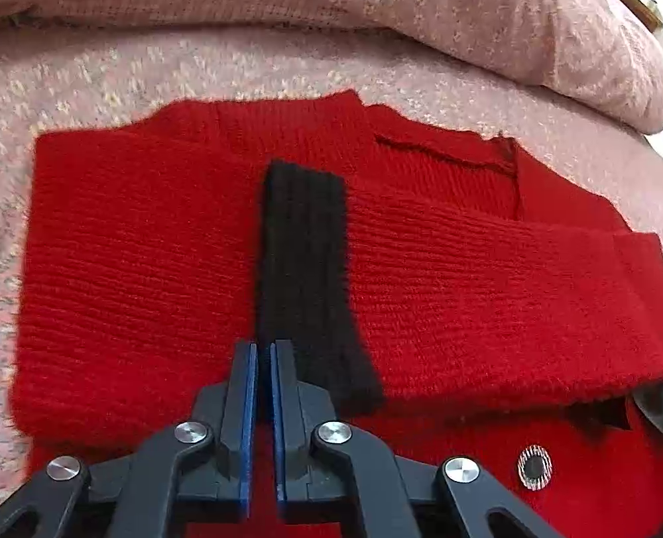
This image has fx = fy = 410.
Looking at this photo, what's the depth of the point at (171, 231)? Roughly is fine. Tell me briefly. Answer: Maybe 15 cm.
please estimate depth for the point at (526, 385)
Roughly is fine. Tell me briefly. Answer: Roughly 16 cm.
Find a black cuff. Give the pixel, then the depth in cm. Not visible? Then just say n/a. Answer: (305, 281), 16 cm
